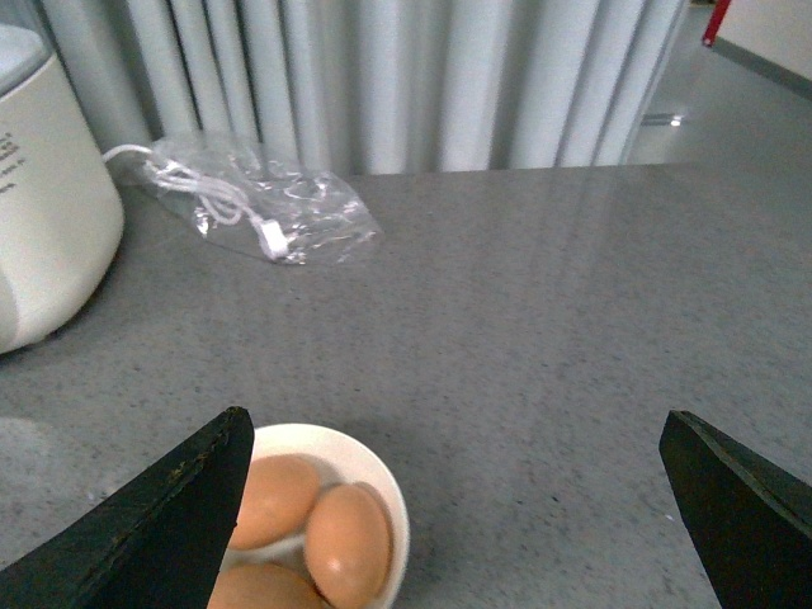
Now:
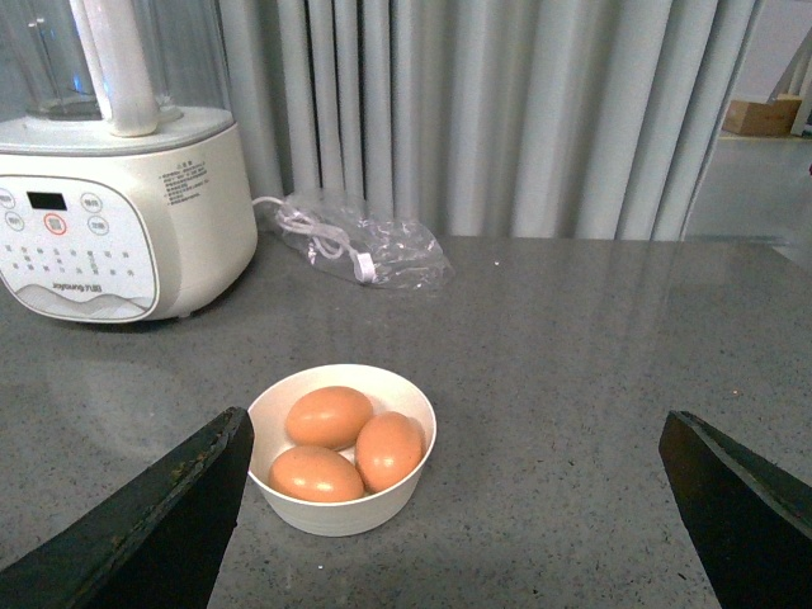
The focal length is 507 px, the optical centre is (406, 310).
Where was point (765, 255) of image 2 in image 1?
[707, 178]
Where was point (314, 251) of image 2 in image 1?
[204, 217]
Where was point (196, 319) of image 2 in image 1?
[54, 342]
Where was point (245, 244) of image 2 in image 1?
[106, 232]
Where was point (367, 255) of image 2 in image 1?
[274, 224]
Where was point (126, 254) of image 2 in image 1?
out of view
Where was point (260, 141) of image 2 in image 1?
[102, 68]
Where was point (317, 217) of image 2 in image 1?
[201, 170]
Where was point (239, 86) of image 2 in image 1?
out of view
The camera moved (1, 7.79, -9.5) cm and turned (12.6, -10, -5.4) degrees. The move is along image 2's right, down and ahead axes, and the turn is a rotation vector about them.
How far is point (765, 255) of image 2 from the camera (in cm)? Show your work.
Same point in image 1: (707, 178)
Lens distortion: small
Corrected for the turn = (707, 178) rotated by (-12.6, 10, 5.4) degrees = (838, 319)
Shift in x = 838 − 765 = 73 px
Pixels from centre = 838 − 406 = 432 px
Depth = (focal length × move right − pixels from centre × move ahead) / shift = (507 × 1 − 432 × (-9.5)) / 73 = (507 − (-4104)) / 73 = 4611 / 73 = 63.2 cm
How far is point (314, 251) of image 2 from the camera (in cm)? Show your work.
Same point in image 1: (204, 217)
Lens distortion: small
Corrected for the turn = (204, 217) rotated by (-12.6, 10, 5.4) degrees = (307, 318)
Shift in y = 318 − 251 = 67 px
Pixels from centre = 318 − 310 = 8 px
Depth = (focal length × move down − pixels from centre × move ahead) / shift = (507 × 7.79 − 8 × (-9.5)) / 67 = (3949.53 − (-76)) / 67 = 4025.53 / 67 = 60.1 cm
